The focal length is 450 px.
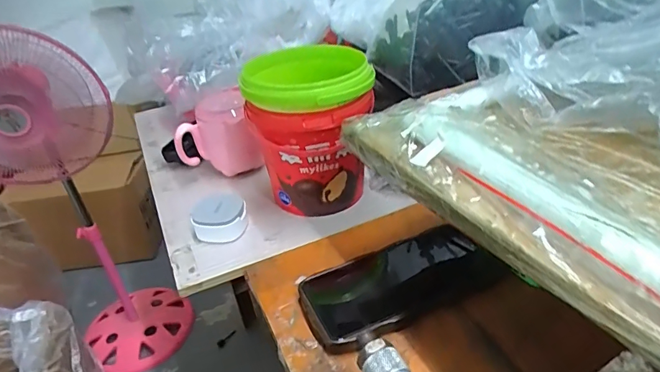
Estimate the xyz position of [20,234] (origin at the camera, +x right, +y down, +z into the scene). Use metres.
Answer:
(-0.779, 0.121, 1.136)

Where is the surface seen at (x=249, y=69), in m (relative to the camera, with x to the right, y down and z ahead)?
(-0.085, -0.122, 0.476)

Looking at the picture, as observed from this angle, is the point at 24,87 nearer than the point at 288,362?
No

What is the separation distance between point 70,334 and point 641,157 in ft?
2.67

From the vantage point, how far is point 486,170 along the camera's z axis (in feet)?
0.89

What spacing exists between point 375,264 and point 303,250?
0.416 ft

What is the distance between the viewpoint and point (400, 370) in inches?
9.77

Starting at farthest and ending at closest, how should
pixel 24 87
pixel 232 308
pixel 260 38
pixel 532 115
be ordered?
pixel 232 308 → pixel 24 87 → pixel 260 38 → pixel 532 115

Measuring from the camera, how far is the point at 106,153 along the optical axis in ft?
5.17

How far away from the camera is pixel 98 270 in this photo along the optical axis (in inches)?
59.39

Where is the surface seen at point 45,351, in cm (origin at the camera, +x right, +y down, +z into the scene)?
(-43.8, 25.5, 69.7)

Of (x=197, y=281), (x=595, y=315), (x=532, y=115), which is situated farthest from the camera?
(x=197, y=281)

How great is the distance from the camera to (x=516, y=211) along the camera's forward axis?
244 millimetres

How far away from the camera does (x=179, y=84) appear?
1.851ft

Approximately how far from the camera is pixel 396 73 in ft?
1.57

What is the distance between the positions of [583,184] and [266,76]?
0.34 metres

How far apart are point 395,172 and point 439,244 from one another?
33.4 cm

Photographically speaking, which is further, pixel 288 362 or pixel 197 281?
pixel 197 281

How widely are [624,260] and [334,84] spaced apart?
0.28 m

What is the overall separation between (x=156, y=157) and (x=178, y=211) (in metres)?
0.14

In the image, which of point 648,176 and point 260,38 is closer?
point 648,176

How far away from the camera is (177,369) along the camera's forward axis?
1208mm

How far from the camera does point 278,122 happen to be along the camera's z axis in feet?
1.42
